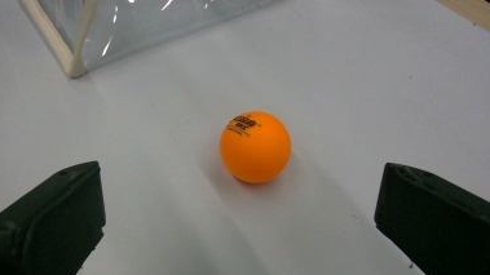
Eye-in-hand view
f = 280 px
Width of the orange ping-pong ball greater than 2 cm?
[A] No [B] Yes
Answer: B
